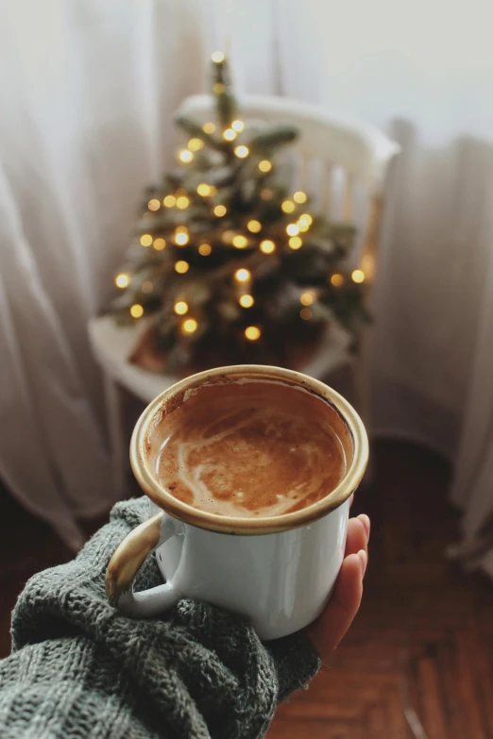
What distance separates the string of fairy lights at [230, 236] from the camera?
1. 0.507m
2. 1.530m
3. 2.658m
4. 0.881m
2
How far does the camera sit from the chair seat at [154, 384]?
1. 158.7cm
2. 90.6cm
1
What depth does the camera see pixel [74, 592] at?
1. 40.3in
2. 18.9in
1
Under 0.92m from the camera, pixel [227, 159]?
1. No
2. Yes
1
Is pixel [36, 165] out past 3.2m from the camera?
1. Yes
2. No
2
